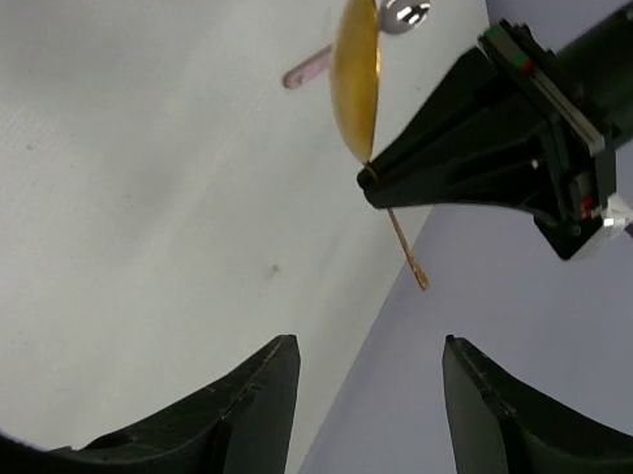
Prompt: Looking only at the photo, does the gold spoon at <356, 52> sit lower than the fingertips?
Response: no

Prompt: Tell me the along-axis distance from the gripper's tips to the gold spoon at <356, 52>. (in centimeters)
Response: 8.2 cm

